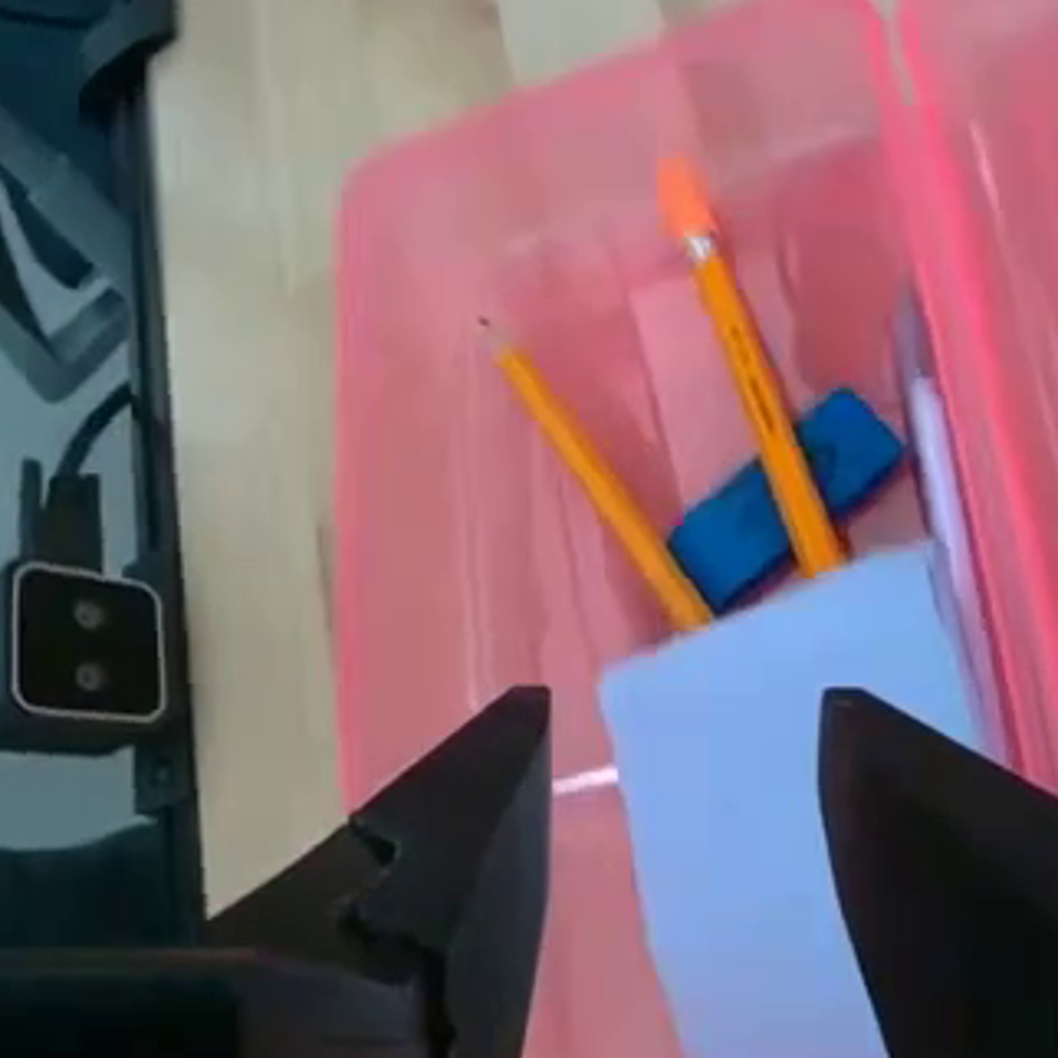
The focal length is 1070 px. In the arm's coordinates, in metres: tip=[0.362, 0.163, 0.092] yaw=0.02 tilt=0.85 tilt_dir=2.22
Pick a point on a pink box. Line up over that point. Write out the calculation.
Pink box: at (639, 146)
Where the gripper would land: (968, 786)
Error right in the image ≈ -0.065 m
Error up in the image ≈ 0.159 m
Image right, in the arm's axes = (cos(yaw), sin(yaw)) = (cos(0.02), sin(0.02)) = (1.000, 0.020)
Image up, in the arm's axes = (-sin(yaw), cos(yaw)) = (-0.020, 1.000)
Move = error right · image right + error up · image up = -0.065 · (1.000, 0.020) + 0.159 · (-0.020, 1.000) = (-0.068, 0.158) m
Goal = tip + move = (0.362, 0.163) + (-0.068, 0.158) = (0.294, 0.321) m
Distance to move = √((-0.068)² + 0.158²) = 0.172 m
Lined up to begin with (within 0.02 m)? 0.172 ≥ 0.02, so no
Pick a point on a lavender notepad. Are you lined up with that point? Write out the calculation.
Lavender notepad: at (786, 783)
Where the gripper would land: (968, 786)
Error right in the image ≈ -0.024 m
Error up in the image ≈ 0.000 m
Image right, in the arm's axes = (cos(yaw), sin(yaw)) = (cos(0.02), sin(0.02)) = (1.000, 0.020)
Image up, in the arm's axes = (-sin(yaw), cos(yaw)) = (-0.020, 1.000)
Move = error right · image right + error up · image up = -0.024 · (1.000, 0.020) + 0.000 · (-0.020, 1.000) = (-0.024, 0.000) m
Goal = tip + move = (0.362, 0.163) + (-0.024, 0.000) = (0.338, 0.163) m
Distance to move = √((-0.024)² + 0.000²) = 0.024 m
Lined up (within 0.02 m)? 0.024 ≥ 0.02, so no
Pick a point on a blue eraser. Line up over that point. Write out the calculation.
Blue eraser: at (855, 451)
Where the gripper would land: (968, 786)
Error right in the image ≈ -0.014 m
Error up in the image ≈ 0.064 m
Image right, in the arm's axes = (cos(yaw), sin(yaw)) = (cos(0.02), sin(0.02)) = (1.000, 0.020)
Image up, in the arm's axes = (-sin(yaw), cos(yaw)) = (-0.020, 1.000)
Move = error right · image right + error up · image up = -0.014 · (1.000, 0.020) + 0.064 · (-0.020, 1.000) = (-0.015, 0.064) m
Goal = tip + move = (0.362, 0.163) + (-0.015, 0.064) = (0.347, 0.227) m
Distance to move = √((-0.015)² + 0.064²) = 0.066 m
Lined up to begin with (within 0.02 m)? 0.066 ≥ 0.02, so no
